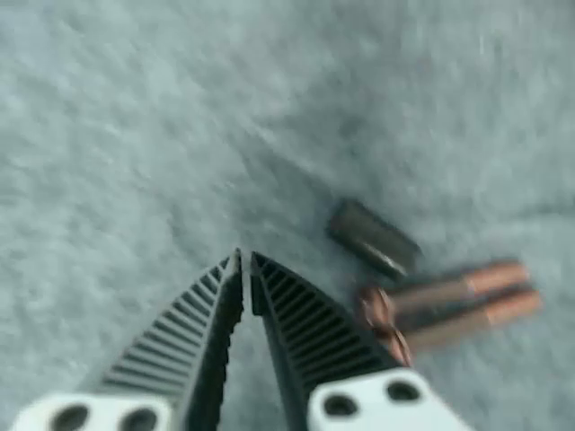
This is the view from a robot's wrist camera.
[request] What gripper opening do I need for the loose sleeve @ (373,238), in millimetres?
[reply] About 18 millimetres, judging by the image.
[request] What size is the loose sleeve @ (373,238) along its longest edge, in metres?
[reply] It comes to about 0.040 metres.
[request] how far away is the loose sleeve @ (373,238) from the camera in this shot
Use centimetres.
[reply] I'd estimate 16.1 centimetres.
